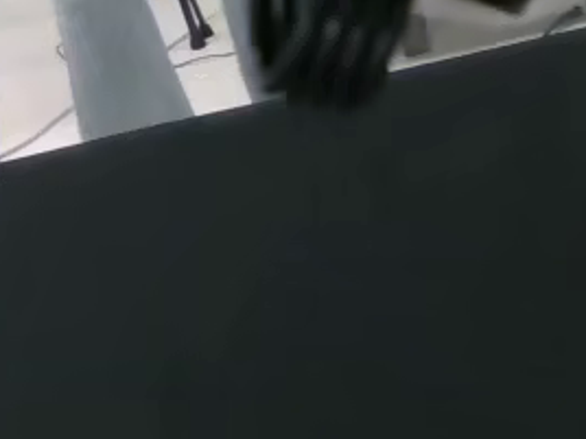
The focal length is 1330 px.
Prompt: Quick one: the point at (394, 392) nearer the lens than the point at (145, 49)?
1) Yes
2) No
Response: 1

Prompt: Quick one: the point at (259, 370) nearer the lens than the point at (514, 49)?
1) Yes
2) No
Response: 1

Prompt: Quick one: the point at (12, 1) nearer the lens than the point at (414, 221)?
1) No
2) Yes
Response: 1

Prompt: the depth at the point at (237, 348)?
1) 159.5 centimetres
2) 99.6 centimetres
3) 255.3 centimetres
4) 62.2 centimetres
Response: 4

